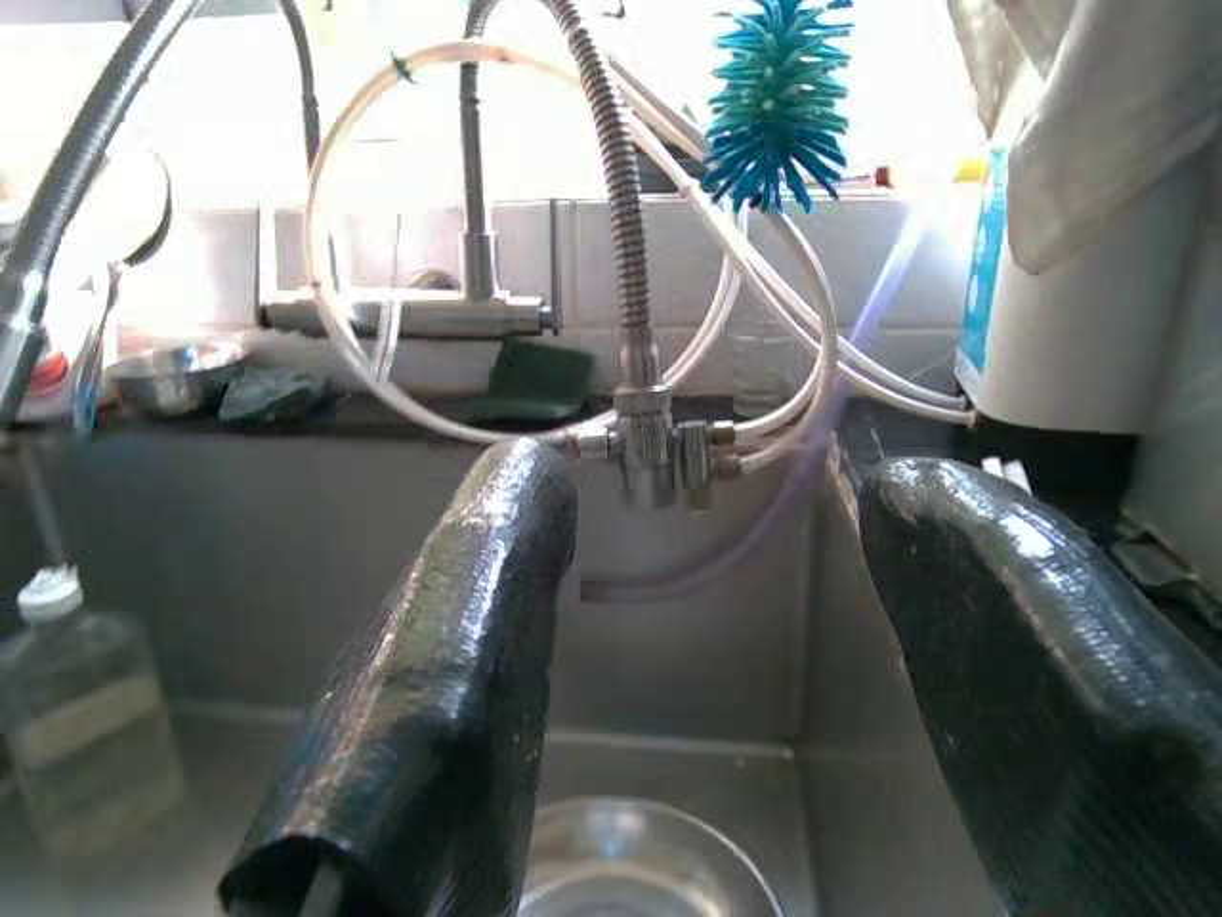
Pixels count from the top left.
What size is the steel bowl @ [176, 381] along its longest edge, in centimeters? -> 7.6
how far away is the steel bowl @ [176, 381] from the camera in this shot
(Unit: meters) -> 0.474
